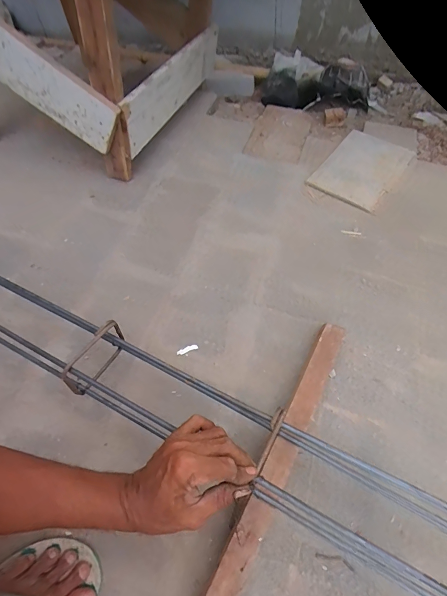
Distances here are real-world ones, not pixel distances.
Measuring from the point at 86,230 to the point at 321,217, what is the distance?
0.510 metres

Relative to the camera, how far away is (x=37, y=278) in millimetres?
670

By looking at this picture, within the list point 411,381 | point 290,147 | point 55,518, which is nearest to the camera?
point 55,518

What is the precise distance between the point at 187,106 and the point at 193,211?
41.9cm

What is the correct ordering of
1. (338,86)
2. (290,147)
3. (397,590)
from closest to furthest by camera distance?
(397,590) < (290,147) < (338,86)

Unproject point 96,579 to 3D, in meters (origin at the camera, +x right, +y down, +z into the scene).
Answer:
(-0.153, 0.338, 0.425)

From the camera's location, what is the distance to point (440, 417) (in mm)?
556

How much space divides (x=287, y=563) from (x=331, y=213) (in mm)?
654

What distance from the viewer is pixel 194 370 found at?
0.588m

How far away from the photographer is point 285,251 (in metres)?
0.737

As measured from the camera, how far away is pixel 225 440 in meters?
0.387

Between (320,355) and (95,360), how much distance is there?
367 mm

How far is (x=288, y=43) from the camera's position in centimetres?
146.6

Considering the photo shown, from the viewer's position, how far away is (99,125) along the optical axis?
0.737 metres

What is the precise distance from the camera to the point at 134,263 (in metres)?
0.694

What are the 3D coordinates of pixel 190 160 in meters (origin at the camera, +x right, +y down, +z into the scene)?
(-0.083, -0.349, 0.900)

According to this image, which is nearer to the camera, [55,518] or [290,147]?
[55,518]

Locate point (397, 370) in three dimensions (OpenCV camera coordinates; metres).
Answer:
(0.293, 0.121, 0.597)

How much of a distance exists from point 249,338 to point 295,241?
255mm

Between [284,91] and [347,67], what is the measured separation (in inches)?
9.83

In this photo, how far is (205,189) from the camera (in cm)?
83.9

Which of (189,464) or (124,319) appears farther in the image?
(124,319)

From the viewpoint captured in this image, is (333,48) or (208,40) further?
(333,48)
